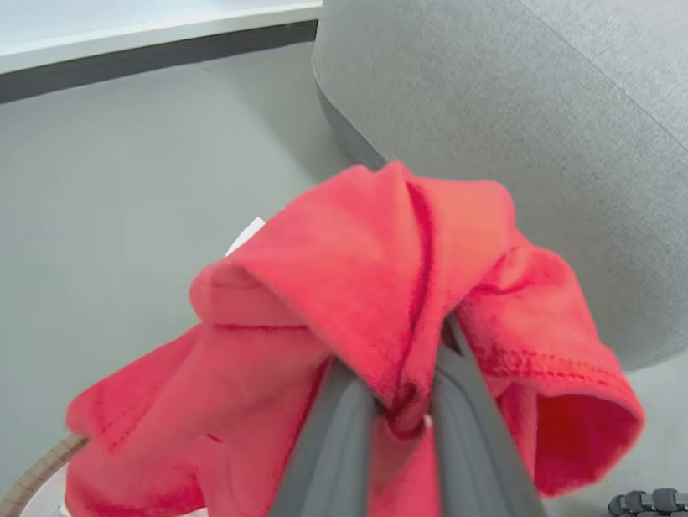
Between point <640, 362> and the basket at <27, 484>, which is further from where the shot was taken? point <640, 362>
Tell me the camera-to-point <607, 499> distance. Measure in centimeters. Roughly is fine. 45 cm
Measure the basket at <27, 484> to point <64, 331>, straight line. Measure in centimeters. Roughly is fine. 21 cm
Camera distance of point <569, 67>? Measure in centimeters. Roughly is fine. 32 cm
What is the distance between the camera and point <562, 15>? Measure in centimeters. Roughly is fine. 33 cm
